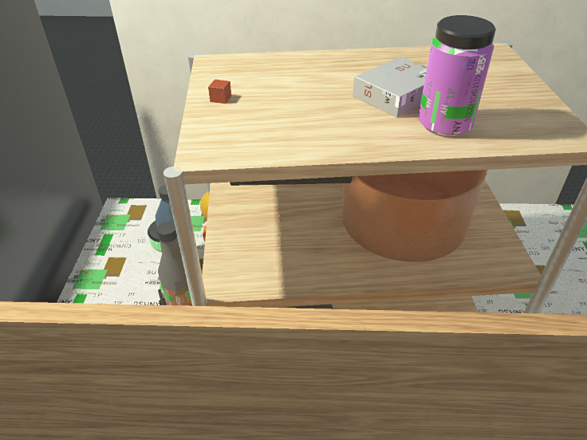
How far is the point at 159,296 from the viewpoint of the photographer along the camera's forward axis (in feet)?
3.20

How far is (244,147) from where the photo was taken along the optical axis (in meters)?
0.57

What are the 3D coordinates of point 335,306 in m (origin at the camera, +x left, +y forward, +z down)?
(-0.078, 0.945, 0.162)

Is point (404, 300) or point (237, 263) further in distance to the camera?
point (404, 300)

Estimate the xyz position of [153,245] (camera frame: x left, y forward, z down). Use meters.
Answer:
(0.299, 1.078, 0.055)

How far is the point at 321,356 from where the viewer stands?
16.29 inches

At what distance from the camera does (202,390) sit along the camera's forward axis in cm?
45.5

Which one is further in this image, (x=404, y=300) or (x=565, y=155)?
(x=404, y=300)

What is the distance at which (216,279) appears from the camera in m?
0.71

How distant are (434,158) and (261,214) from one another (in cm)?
33.8

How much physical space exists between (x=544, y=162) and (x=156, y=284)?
73.7cm

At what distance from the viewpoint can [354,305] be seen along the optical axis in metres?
0.95

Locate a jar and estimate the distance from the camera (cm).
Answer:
(456, 73), 52.6 cm

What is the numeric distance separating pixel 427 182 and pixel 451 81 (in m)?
0.34

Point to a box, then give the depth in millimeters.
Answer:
[391, 86], 613 millimeters

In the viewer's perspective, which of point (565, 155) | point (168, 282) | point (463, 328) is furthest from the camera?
point (168, 282)

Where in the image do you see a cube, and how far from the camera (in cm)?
(219, 91), 63.1 cm

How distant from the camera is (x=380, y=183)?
0.86 m

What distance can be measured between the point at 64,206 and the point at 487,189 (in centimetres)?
83.1

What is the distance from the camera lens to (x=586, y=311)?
37.59 inches
